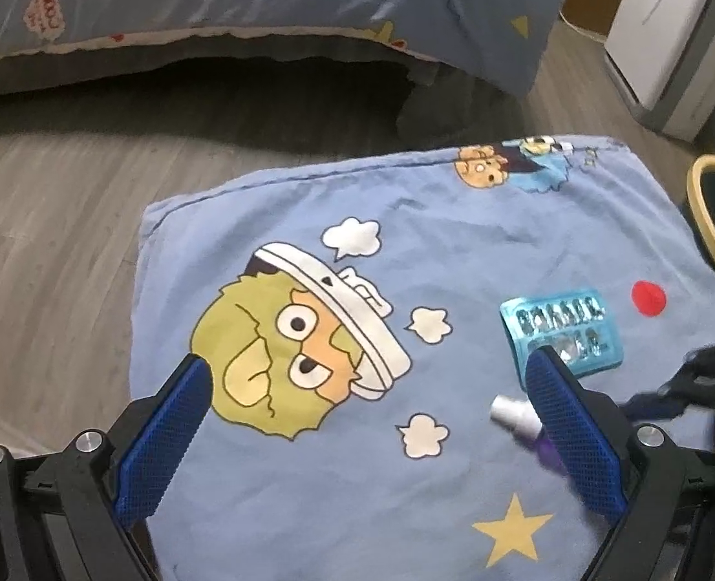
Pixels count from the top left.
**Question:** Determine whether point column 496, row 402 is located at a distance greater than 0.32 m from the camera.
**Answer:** no

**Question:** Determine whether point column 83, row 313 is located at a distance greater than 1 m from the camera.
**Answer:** no

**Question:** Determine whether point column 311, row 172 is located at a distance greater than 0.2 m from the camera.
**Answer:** yes

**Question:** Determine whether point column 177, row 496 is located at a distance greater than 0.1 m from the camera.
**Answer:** yes

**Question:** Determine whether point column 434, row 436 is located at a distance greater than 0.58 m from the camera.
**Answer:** no

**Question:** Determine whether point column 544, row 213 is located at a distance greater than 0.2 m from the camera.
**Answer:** yes

